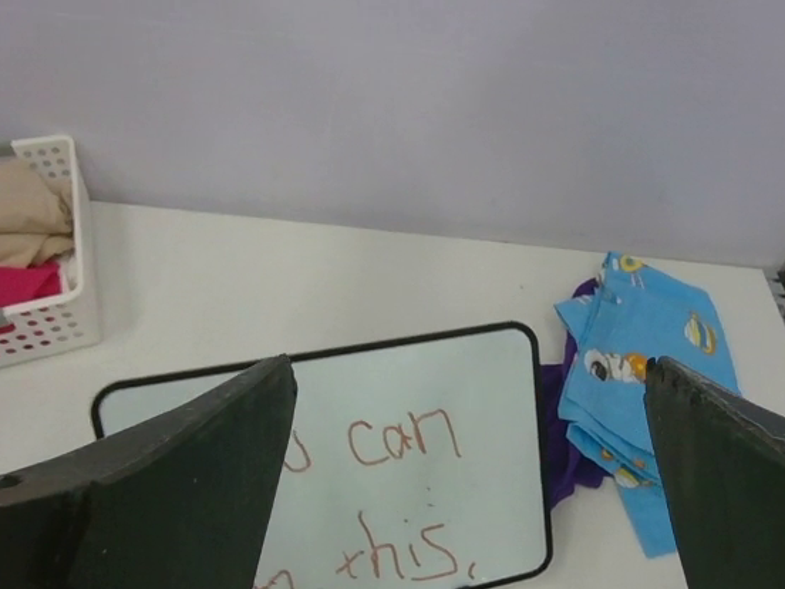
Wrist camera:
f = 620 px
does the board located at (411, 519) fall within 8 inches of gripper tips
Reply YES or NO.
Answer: NO
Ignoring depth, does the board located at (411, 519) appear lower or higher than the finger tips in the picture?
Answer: lower
